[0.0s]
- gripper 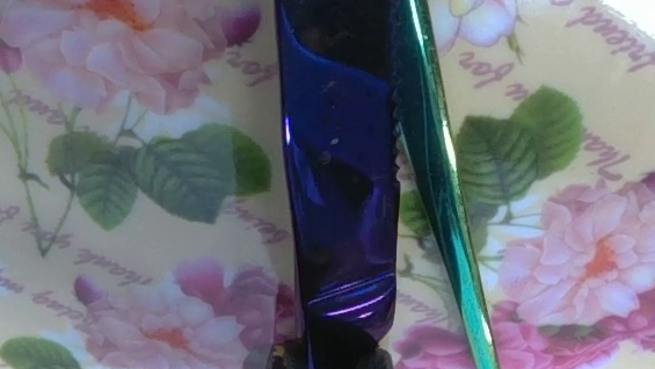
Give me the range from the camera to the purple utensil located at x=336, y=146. The camera is 4.5 inches from the purple utensil located at x=336, y=146.
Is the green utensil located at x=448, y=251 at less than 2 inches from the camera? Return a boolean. False
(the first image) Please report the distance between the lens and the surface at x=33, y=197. Close to 5.2 inches.
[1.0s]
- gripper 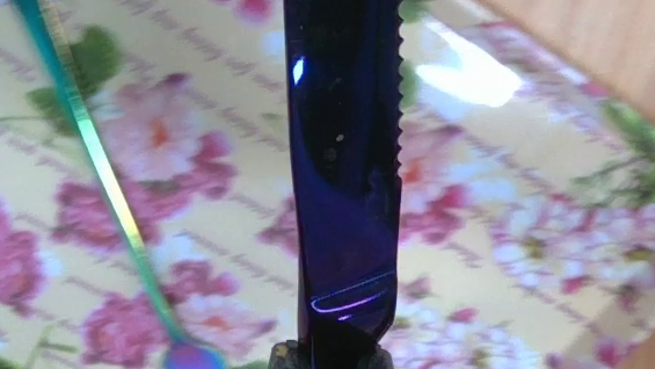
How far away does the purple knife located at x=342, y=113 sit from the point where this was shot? That's 4.5 inches.
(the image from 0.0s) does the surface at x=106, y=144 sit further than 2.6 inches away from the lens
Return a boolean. True
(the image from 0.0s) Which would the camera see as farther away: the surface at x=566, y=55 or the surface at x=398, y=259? It's the surface at x=398, y=259.
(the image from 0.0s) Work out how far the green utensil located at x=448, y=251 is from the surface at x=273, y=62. Looks like 1.8 inches.
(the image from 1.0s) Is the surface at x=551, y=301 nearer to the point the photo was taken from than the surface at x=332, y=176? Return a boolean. False
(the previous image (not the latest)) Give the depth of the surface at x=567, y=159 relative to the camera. Its depth is about 4.9 inches.
